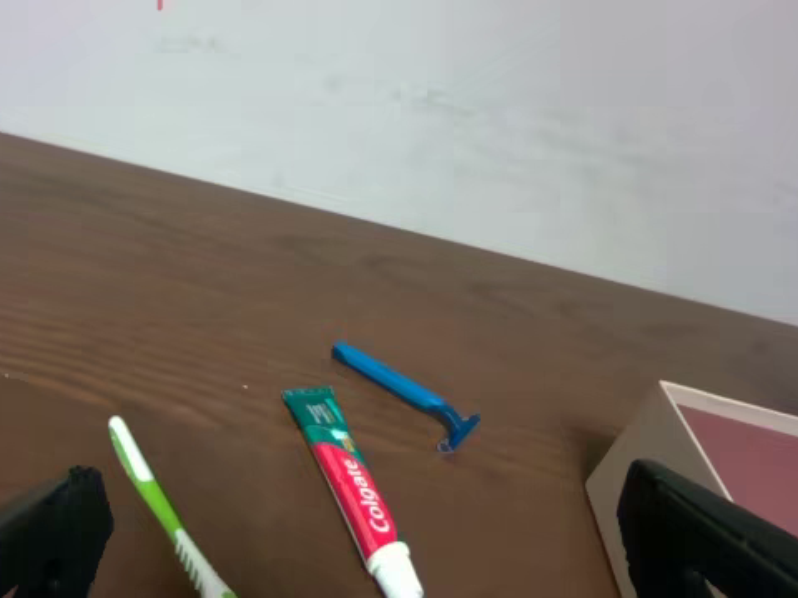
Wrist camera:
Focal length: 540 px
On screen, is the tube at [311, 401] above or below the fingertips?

above

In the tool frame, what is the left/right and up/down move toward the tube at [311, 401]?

2.5 centimeters left and 13.1 centimeters down

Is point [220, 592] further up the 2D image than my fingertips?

no

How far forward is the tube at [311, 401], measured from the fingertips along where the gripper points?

20.2 centimeters

